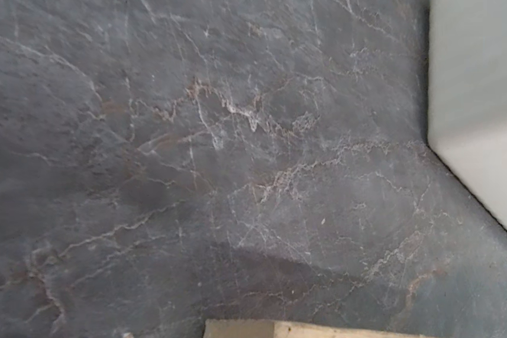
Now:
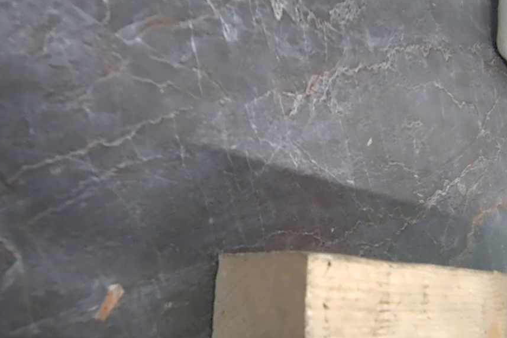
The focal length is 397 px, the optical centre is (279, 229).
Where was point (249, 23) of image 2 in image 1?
[232, 135]
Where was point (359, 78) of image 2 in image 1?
[315, 172]
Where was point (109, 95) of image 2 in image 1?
[130, 192]
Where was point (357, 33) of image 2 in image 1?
[313, 138]
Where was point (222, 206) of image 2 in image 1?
[208, 273]
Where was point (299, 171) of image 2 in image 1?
[267, 245]
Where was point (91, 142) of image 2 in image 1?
[117, 226]
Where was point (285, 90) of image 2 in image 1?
[257, 184]
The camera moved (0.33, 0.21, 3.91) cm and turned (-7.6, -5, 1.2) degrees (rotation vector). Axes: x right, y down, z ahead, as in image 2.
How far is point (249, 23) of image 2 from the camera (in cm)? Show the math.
In image 1: (232, 135)
Lens distortion: small, but non-square pixels can throw off triangulation
Depth ≈ 13.2 cm
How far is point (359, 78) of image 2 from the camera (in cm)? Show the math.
In image 1: (315, 172)
Lens distortion: small, but non-square pixels can throw off triangulation
Depth ≈ 17.0 cm
